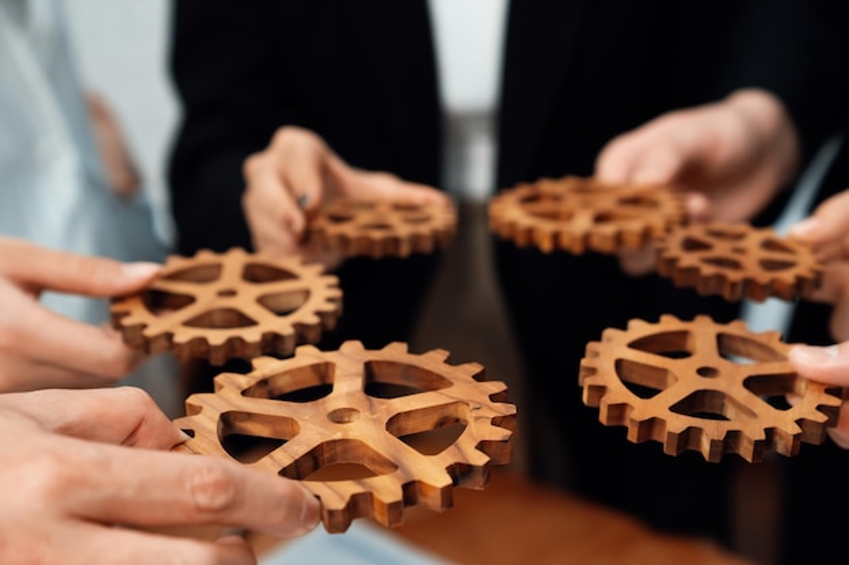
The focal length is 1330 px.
The depth at the small wooden gear @ (360, 426) is 40 cm.
Of the point at (225, 297) and the point at (621, 415), the one farther from the camera is the point at (225, 297).
Comparing the point at (86, 359) and the point at (459, 469), the more distant object is the point at (86, 359).
The distance of the point at (621, 415) from the small wooden gear @ (360, 426) is about 8 cm.
Going straight from the point at (225, 297) to the point at (459, 469) covers 15 cm.
